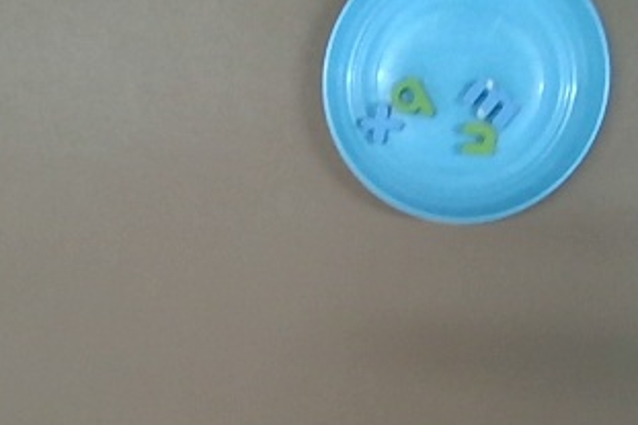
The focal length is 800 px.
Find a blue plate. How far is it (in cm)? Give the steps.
Pixel: (466, 70)
Edges: (325, 79), (608, 79)
Size in the image = 608 - 325 = 283 px
True size: about 19.8 cm
Depth = focal length * true size / size in the image = 800 * 19.8 / 283 = 56.0 cm
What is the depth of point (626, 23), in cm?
56.8
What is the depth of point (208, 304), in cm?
62.8
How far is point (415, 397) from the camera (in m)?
0.63
